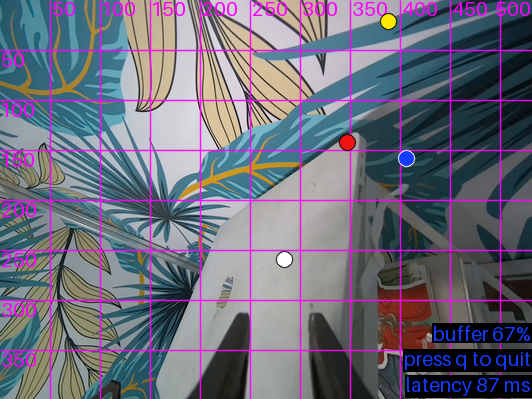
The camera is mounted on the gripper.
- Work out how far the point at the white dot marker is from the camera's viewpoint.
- 16.0 centimetres
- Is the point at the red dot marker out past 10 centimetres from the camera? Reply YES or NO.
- YES
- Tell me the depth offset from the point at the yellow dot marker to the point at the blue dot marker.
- 9.3 centimetres
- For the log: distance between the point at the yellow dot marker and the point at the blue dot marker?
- 14.7 centimetres
